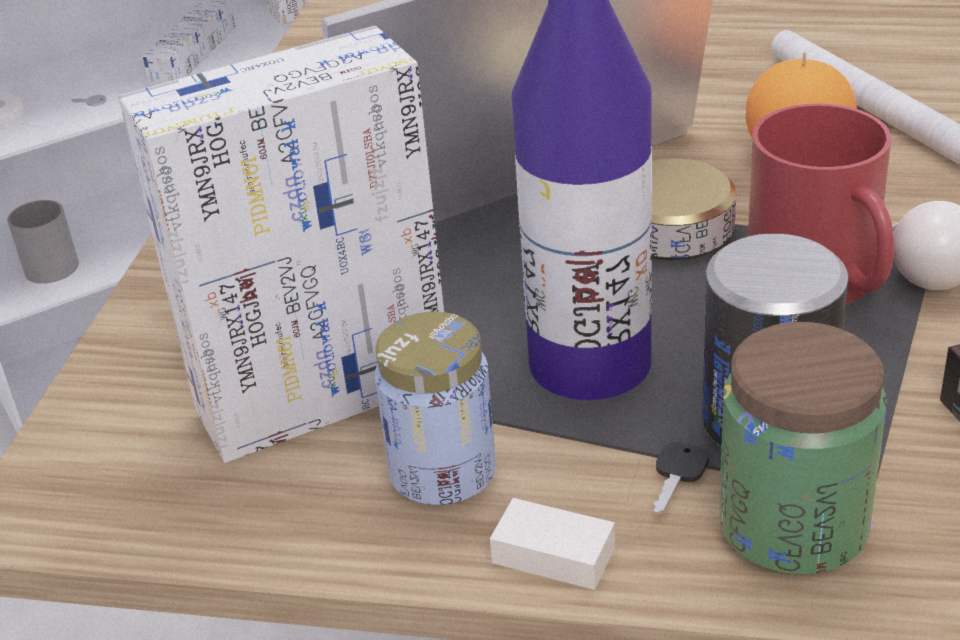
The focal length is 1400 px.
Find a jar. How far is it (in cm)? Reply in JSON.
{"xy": [435, 407], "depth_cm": 72.9}
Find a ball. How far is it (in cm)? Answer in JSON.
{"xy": [929, 245], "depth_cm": 86.8}
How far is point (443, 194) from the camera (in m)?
1.00
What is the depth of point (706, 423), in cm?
79.8
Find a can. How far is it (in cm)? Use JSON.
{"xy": [690, 208], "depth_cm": 93.7}
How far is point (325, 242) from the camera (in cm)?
76.8
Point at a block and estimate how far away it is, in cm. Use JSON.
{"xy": [553, 543], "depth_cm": 72.3}
